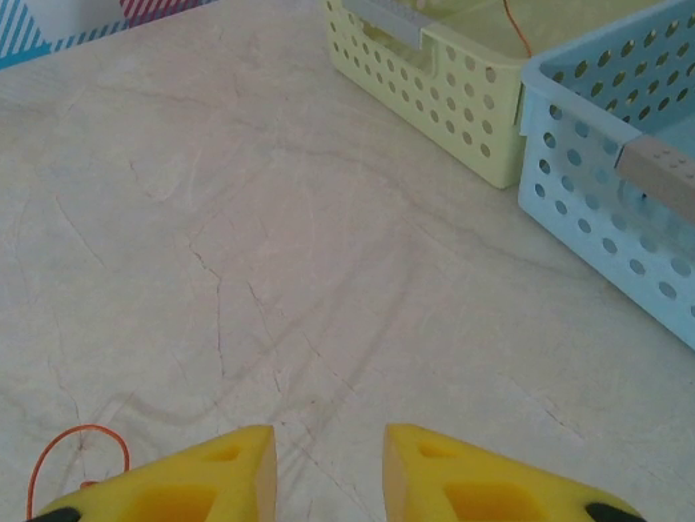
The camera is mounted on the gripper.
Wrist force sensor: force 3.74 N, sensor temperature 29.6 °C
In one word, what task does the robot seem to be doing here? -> Sorting
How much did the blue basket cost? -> I can't tell the basket's price from the photo.
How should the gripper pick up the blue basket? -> Grip its rim or handle gently.
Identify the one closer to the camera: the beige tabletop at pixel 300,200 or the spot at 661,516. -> the spot at 661,516
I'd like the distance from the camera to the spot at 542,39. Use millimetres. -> 403 millimeters
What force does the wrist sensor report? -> 3.74 N
